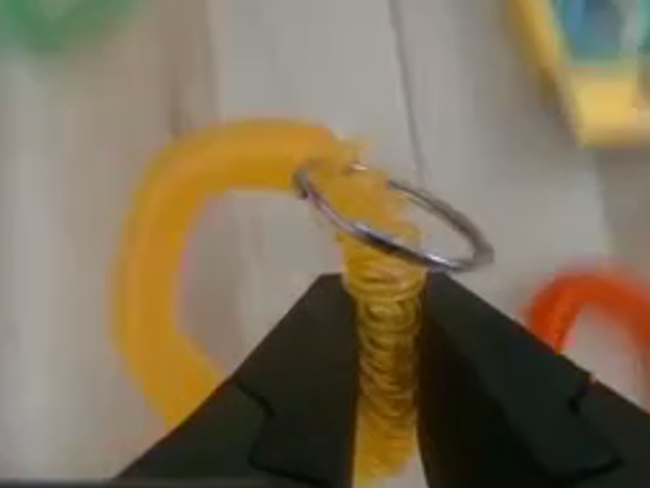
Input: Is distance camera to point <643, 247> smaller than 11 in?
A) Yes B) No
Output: A)
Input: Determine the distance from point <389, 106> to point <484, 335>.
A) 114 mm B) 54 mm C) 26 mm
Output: A)
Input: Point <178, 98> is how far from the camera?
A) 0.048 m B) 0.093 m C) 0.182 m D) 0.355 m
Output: C)
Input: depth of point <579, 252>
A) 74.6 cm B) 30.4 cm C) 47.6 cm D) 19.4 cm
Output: D)
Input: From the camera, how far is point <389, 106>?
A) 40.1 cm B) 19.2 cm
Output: B)
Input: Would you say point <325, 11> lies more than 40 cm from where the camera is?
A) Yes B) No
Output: B)
